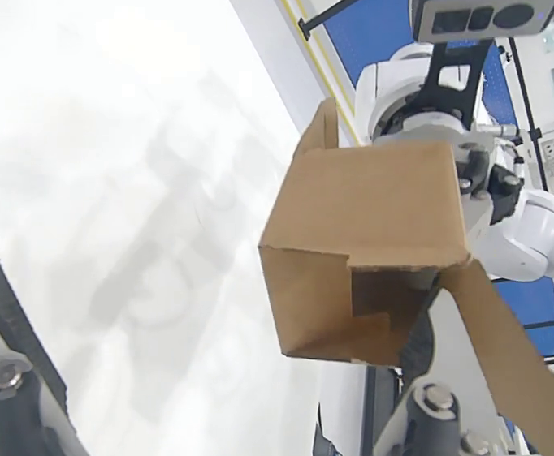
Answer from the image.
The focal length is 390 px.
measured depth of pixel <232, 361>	0.370m.
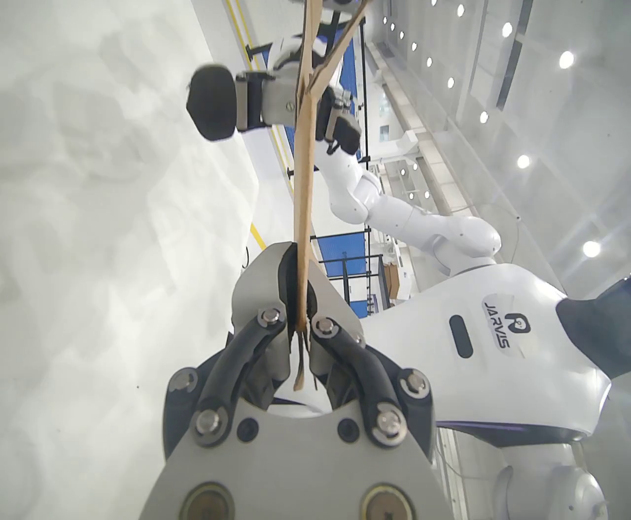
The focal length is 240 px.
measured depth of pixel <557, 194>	2.979m.
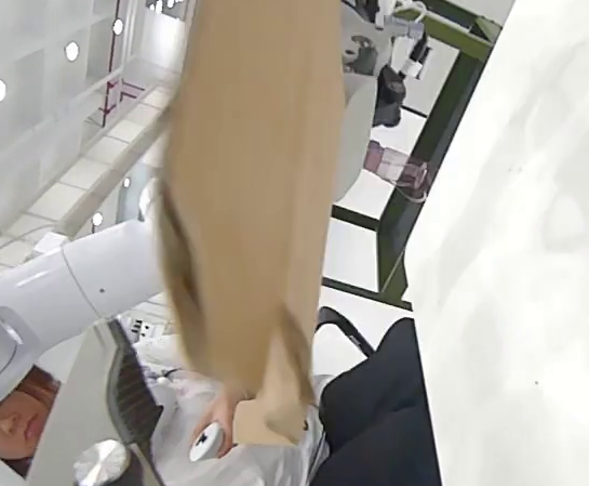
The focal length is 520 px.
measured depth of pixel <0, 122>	6.006m.
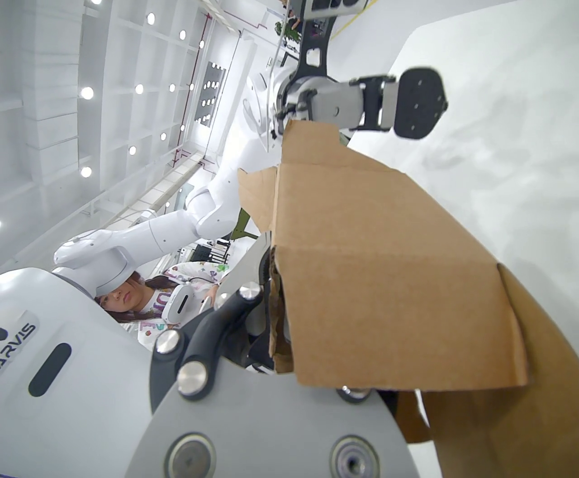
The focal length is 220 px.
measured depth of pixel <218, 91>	5.975m.
